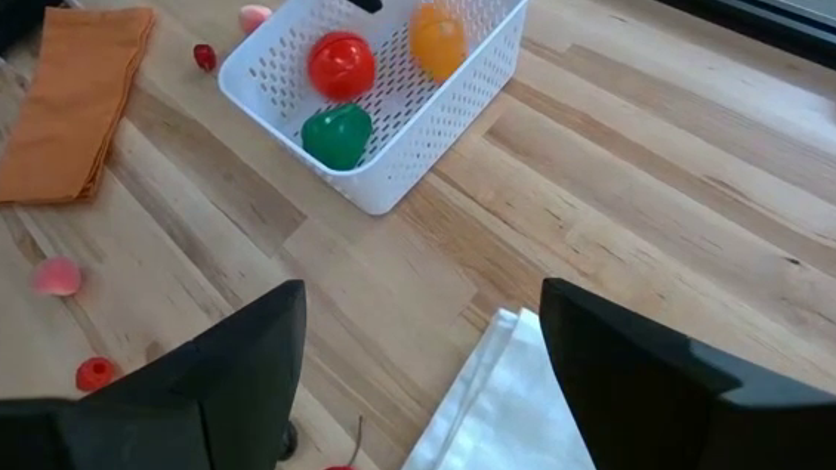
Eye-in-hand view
Query: Suppose two grippers wait at opposite side edges of the image. Which one, left or right, has the longer reach to the red cherry @ (204, 55)?
Result: right
Query: Would a rightward swipe starting at the red tomato-like ball @ (342, 67), as seen by the camera, head toward the red cherry @ (204, 55)?
Result: no
Query: Split the photo with one vertical cut so the pink ball @ (56, 280) and the red tomato-like ball @ (342, 67) land in different parts: is the red tomato-like ball @ (342, 67) in the left or right part?
Result: right
Query: Camera's-eye view: which sideways move, left or right, would carry the gripper clear of the pink ball @ (56, 280)?
Result: right
